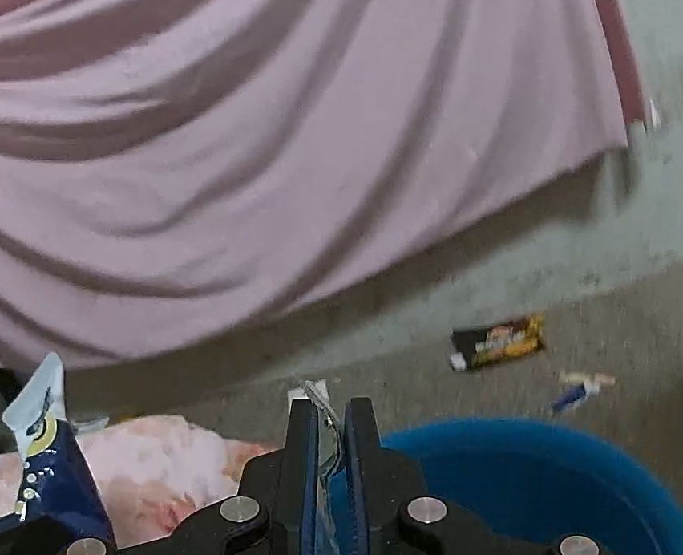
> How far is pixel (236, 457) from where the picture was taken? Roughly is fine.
Maybe 356 millimetres.
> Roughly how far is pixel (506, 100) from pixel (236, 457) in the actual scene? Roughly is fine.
My estimate is 843 millimetres.
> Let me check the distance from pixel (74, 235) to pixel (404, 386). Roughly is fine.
About 827 millimetres, straight-line.
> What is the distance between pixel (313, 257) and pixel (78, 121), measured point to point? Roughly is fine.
roughly 594 millimetres
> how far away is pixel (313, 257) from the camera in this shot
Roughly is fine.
Somewhere near 1012 millimetres.
